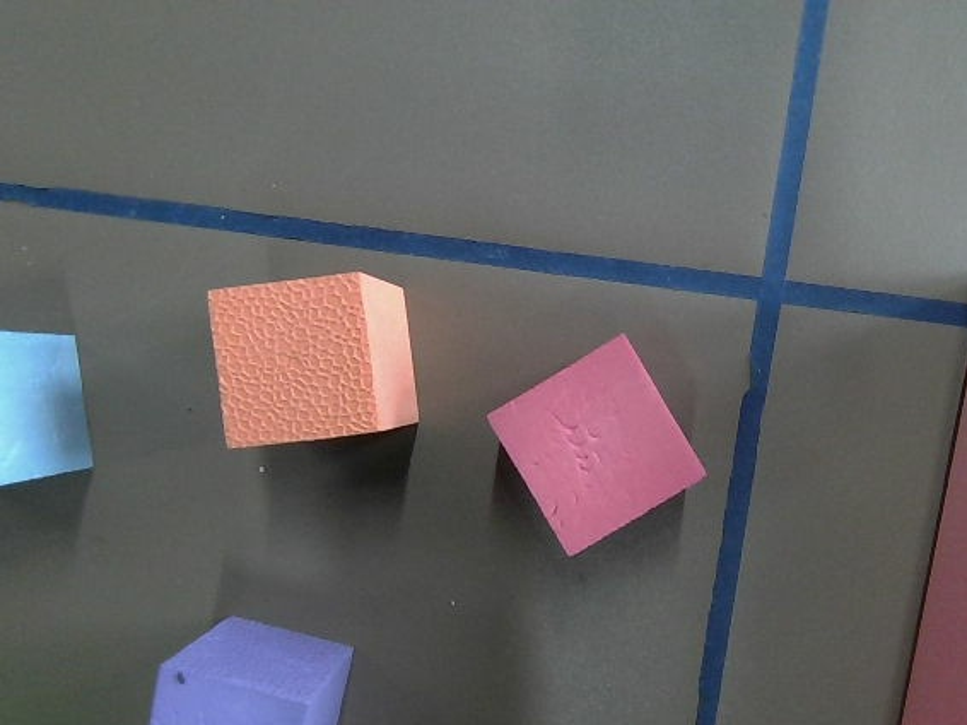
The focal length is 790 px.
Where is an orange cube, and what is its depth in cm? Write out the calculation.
Position in the image: (313, 351)
Endpoints: (217, 370), (408, 346)
Size in the image = √((408 − 217)² + (370 − 346)²) = 193 px
Actual size ≈ 7.8 cm
Distance from the camera = focal length × actual size / size in the image = 790 × 7.8 / 193 = 31.9 cm
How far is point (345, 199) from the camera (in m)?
0.351
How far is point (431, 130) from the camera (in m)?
0.346
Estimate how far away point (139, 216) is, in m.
0.358
